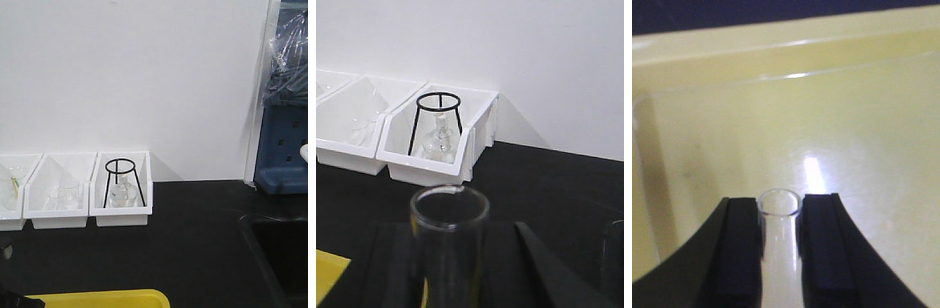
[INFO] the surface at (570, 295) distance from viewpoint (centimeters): 8
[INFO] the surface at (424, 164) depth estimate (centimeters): 68
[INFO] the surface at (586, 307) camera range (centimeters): 8
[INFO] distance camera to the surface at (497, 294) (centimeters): 9
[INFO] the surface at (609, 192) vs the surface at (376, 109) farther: surface at (376, 109)
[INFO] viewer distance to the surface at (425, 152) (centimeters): 78
